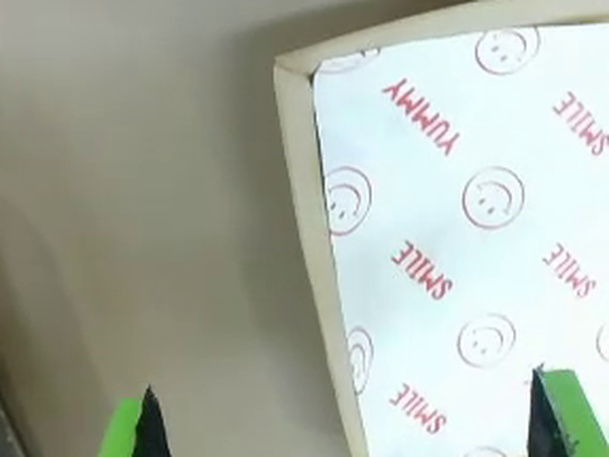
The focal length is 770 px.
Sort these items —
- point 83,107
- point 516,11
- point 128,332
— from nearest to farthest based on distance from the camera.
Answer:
1. point 516,11
2. point 83,107
3. point 128,332

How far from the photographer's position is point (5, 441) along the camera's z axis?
0.740ft

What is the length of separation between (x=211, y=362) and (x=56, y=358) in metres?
0.05

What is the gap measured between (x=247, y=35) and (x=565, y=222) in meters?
0.10

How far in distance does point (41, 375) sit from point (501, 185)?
0.15 metres

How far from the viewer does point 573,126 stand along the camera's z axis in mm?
202

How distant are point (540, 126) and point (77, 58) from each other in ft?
0.41

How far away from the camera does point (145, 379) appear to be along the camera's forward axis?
0.732 ft

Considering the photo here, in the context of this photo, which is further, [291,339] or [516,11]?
[291,339]

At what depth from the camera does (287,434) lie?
23.1cm

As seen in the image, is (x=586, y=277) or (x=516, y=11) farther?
(x=586, y=277)

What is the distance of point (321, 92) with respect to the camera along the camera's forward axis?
192mm

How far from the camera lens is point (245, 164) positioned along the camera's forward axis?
0.20 m

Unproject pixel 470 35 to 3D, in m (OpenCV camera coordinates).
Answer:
(0.042, -0.049, 0.188)

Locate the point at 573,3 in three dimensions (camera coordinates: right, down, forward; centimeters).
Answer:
(6.7, -5.5, 17.6)

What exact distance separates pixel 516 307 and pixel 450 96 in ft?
0.22

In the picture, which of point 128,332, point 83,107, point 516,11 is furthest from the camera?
point 128,332

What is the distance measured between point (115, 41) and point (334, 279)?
3.40 inches

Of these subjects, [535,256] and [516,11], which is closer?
[516,11]

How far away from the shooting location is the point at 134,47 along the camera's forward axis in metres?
0.19

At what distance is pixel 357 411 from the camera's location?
0.20m

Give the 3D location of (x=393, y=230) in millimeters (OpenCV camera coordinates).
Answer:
(24, 1, 208)

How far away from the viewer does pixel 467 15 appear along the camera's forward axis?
170 millimetres
